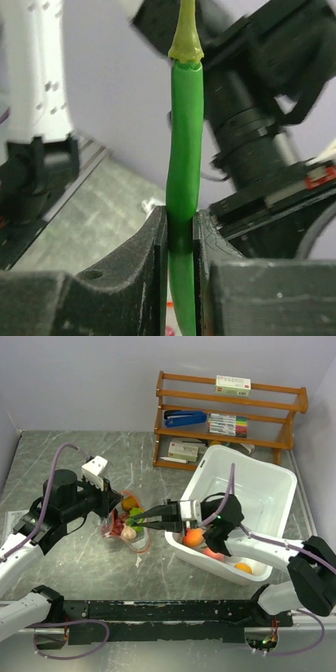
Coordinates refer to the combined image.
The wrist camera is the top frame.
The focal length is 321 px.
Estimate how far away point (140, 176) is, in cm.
74.2
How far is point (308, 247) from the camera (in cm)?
22.2
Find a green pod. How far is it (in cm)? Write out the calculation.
Location: (184, 147)
Edge pixels: (167, 176), (200, 177)
Size in the image = sqrt((200 - 167)**2 + (177 - 176)**2) = 33 px
True size ~ 1.3 cm
Distance = focal length * true size / size in the image = 321 * 1.3 / 33 = 12.6 cm
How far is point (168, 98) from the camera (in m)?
0.654
